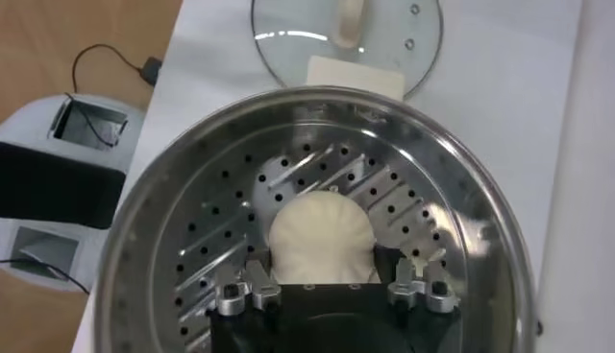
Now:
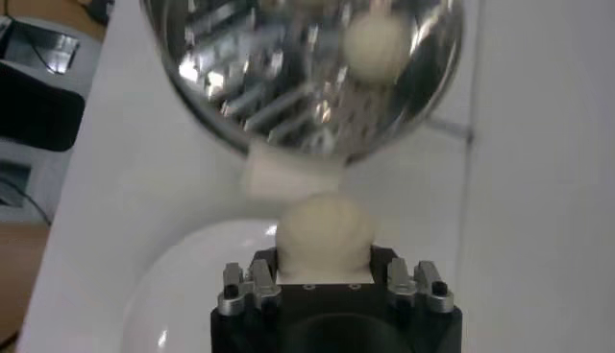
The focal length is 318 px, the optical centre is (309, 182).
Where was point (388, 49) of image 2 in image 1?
hidden
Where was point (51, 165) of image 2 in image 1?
[94, 241]
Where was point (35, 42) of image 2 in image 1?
[90, 117]
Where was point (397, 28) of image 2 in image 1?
hidden
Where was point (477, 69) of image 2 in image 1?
[549, 230]
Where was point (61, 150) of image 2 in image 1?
[102, 228]
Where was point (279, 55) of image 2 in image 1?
hidden
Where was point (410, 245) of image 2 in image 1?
out of view
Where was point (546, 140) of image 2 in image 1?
out of view
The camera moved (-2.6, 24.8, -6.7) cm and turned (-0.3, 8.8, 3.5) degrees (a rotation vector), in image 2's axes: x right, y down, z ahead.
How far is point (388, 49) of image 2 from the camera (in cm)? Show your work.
Same point in image 1: hidden, so can't triangulate
Depth by eye ≈ 31.7 cm
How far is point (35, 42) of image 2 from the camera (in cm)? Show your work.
Same point in image 1: (90, 117)
Lens distortion: small
Without the rotation = (90, 117) rotated by (0.3, -8.8, -3.5) degrees = (4, 123)
Disparity in y = 123 - 42 = 81 px
Pixels from centre = 123 - 182 = -59 px
Depth = (focal length · move down - pixels from centre · move ahead) / disparity = (318 · 24.8 - (-59) · (-6.7)) / 81 = (7886.4 - 395.3) / 81 = 7491.1 / 81 = 92.5 cm
